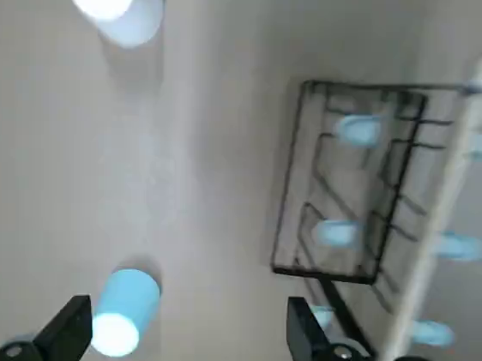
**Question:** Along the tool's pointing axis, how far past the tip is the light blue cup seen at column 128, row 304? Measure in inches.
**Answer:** 7.7 in more.

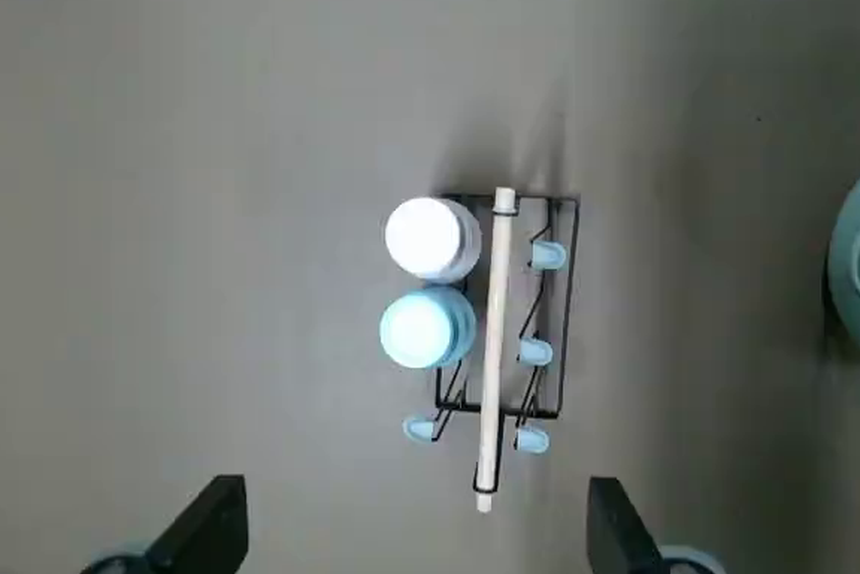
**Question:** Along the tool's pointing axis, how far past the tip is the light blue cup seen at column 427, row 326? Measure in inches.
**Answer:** 11.1 in more.

